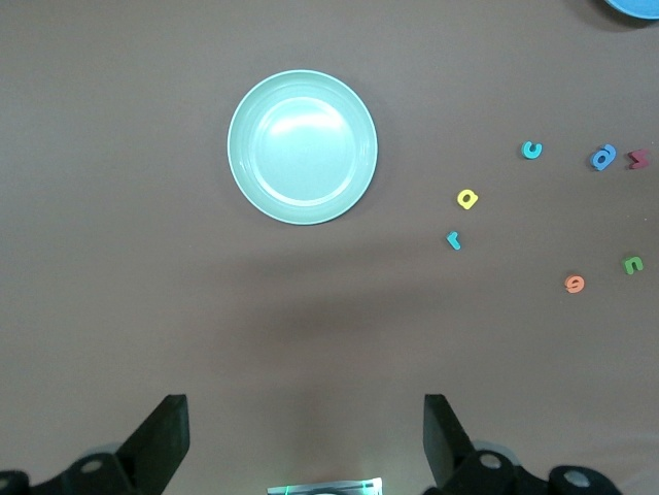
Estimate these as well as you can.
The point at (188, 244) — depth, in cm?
57.5 cm

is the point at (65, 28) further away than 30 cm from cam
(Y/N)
Y

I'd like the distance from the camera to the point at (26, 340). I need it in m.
0.605 m

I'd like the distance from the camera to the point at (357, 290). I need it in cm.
59.1 cm

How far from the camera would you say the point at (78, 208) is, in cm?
56.2 cm

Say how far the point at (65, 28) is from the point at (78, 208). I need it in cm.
23.3 cm

